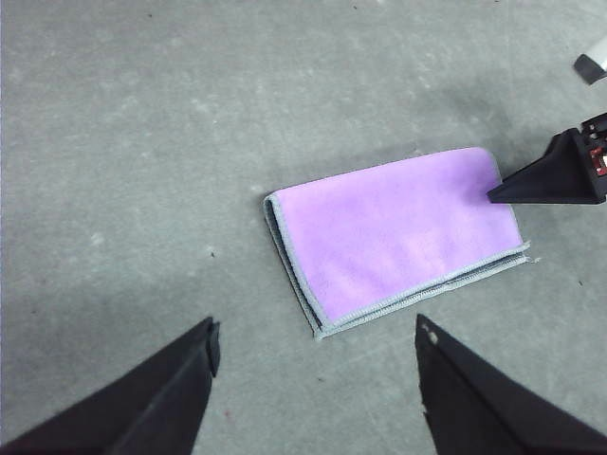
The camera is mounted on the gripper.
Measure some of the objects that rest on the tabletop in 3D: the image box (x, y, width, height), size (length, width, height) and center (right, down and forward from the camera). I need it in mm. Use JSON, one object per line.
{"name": "purple cloth", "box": [267, 148, 257, 177], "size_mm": [246, 114, 20], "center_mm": [96, -5, 383]}

